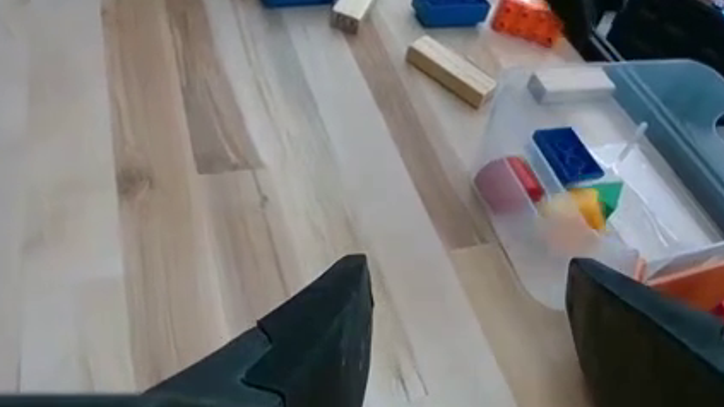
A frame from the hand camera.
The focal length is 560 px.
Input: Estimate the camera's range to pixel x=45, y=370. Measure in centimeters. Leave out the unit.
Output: 26.2
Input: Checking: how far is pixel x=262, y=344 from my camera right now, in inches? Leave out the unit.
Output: 2.8
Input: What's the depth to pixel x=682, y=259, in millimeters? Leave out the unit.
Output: 291
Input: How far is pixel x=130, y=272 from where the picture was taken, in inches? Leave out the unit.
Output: 11.7
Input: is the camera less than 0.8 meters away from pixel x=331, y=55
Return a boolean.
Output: true
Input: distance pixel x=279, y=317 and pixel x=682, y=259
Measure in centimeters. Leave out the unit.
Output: 28.4
